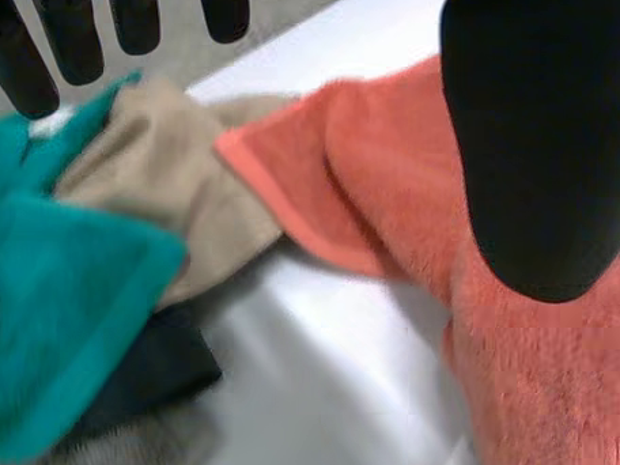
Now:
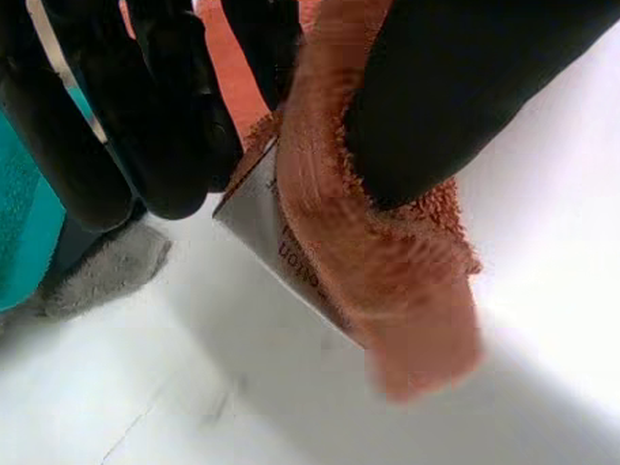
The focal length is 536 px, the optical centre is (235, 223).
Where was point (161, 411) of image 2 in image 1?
out of view
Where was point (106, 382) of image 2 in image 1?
out of view
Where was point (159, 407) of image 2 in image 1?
out of view
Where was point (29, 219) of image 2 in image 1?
[72, 360]
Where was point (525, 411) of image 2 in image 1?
out of view
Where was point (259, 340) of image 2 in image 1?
out of view
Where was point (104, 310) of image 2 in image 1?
out of view
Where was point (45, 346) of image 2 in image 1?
out of view
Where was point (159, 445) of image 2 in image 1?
out of view
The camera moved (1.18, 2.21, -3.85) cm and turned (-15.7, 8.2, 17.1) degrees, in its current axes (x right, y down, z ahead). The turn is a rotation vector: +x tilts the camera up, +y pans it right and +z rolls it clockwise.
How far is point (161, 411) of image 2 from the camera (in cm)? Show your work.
Match in image 1: out of view, so can't triangulate
Depth by eye ≈ 23.5 cm
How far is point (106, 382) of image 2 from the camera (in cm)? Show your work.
Match in image 1: out of view, so can't triangulate
Depth by eye ≈ 25.4 cm
